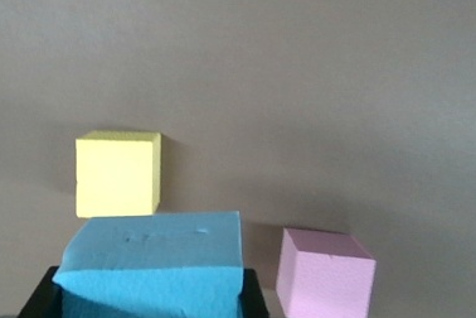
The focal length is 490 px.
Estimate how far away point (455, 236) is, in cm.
43.2
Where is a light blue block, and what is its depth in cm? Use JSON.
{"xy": [150, 284], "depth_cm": 14.0}
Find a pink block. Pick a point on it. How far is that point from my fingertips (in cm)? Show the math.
Where the fingertips would meet: at (150, 310), depth ≈ 16.4 cm
Pink block: at (324, 284), depth ≈ 38.0 cm
Forward = object depth - fingertip depth = 38.0 - 16.4 = 21.6 cm
Right of the fingertips ≈ 12.2 cm
Down from the fingertips ≈ 6.2 cm
Total distance = √(forward² + right² + down²) = √(21.6² + 12.2² + 6.2²) = 25.6 cm
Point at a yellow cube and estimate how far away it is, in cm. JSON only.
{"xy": [117, 163], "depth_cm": 38.3}
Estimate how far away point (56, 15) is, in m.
0.434
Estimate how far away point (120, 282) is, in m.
0.141
